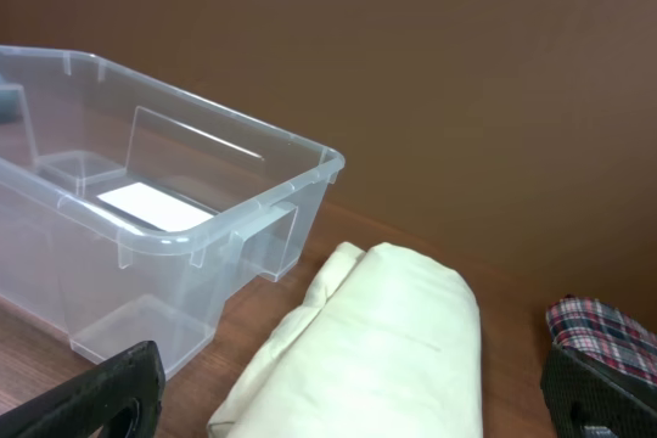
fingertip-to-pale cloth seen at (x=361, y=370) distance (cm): 20.6
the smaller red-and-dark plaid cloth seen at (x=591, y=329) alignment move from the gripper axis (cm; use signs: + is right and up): [25.0, -22.0]
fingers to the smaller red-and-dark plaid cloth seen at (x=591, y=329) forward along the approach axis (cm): 27.2
